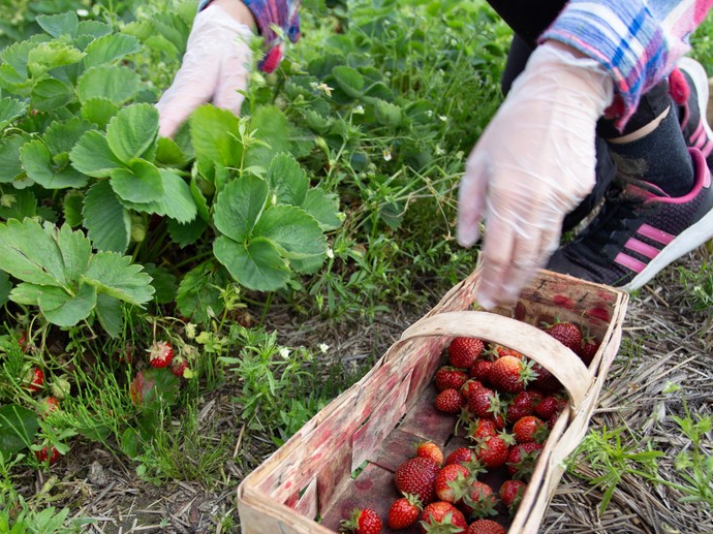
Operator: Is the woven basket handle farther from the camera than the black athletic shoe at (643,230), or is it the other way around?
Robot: the black athletic shoe
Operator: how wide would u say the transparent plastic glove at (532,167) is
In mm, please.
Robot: 96 mm
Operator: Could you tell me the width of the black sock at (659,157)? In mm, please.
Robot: 95 mm
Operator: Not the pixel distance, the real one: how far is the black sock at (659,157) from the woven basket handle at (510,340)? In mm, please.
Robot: 360 mm
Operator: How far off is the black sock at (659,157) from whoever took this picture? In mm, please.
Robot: 877 mm
